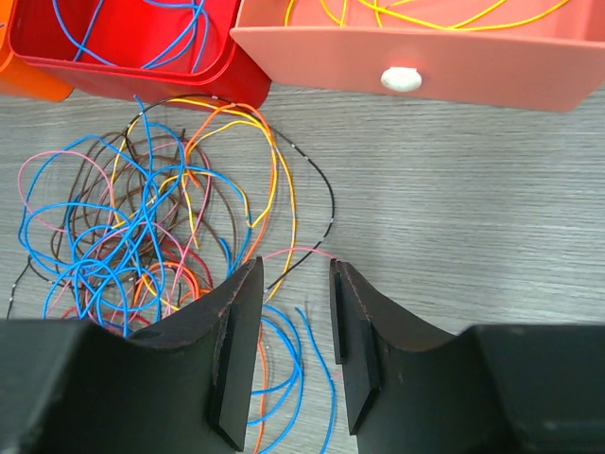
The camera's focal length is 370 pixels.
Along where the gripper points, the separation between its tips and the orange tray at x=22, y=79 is 18.9 centimetres.
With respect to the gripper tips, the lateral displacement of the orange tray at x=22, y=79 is 21.9 centimetres to the left.
